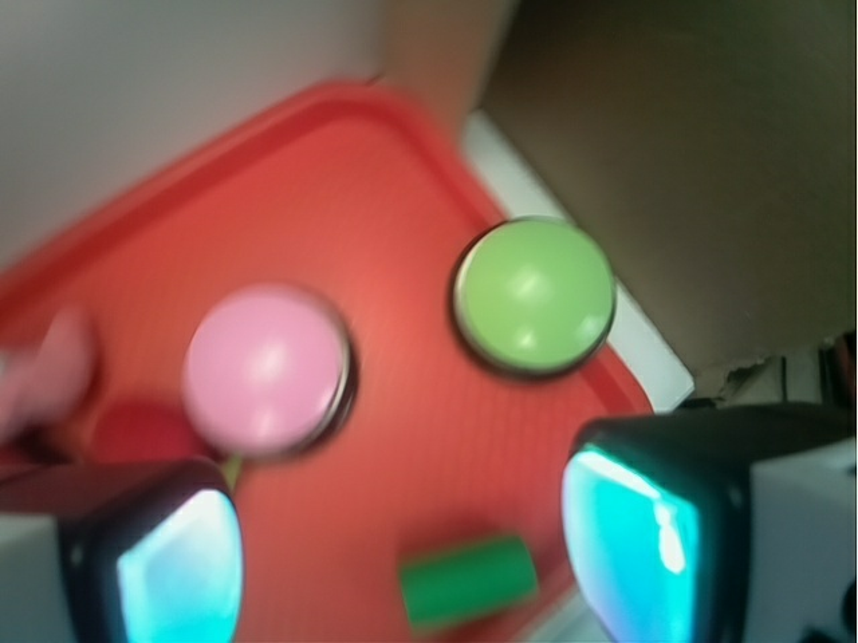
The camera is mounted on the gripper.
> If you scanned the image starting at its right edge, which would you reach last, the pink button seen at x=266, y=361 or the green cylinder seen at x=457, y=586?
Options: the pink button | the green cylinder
the pink button
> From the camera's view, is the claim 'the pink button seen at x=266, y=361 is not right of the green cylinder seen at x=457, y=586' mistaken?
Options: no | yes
no
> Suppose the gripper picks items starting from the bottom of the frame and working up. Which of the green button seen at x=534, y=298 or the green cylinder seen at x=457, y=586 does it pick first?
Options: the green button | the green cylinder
the green cylinder
